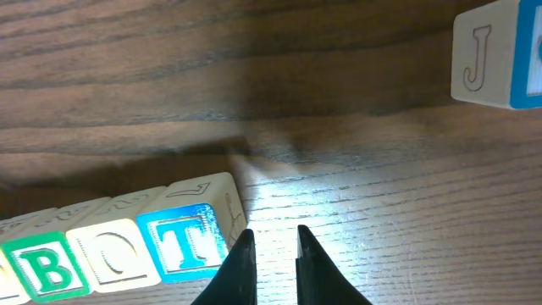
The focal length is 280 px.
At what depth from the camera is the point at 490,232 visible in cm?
11.8

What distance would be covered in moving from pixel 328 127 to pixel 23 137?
0.462 ft

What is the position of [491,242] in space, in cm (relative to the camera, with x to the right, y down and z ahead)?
(9.8, 4.0, 11.9)

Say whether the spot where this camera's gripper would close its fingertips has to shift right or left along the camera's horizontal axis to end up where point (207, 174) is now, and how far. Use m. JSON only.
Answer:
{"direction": "left", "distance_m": 0.027}

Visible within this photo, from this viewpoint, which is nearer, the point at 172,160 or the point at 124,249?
the point at 124,249

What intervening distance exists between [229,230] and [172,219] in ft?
0.070

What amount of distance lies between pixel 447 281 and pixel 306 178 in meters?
0.083

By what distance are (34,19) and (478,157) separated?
0.191 meters

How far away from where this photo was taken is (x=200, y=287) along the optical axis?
141 millimetres

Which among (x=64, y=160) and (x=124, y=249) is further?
(x=64, y=160)

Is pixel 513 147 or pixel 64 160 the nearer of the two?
pixel 513 147

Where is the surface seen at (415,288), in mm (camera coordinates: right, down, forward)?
(70, 65, 129)

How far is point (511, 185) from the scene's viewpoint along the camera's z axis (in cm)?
11.2

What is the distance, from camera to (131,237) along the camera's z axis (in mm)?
99

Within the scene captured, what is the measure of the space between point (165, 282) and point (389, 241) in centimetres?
9.6

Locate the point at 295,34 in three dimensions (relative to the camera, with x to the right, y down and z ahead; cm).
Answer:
(1.1, -4.5, 10.5)

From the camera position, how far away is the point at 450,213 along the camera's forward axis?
11.7 cm

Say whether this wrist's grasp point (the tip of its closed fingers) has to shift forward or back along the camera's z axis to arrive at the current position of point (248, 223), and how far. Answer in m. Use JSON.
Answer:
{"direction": "forward", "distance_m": 0.034}

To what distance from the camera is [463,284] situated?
126mm

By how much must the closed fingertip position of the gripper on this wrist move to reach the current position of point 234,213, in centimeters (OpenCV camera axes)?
(-1.4, -0.9, 1.7)

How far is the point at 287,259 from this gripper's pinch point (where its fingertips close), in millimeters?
42

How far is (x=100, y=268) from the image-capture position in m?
0.105

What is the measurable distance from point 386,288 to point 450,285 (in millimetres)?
29

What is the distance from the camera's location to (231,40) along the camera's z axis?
107 mm

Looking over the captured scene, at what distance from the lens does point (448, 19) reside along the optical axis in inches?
3.86
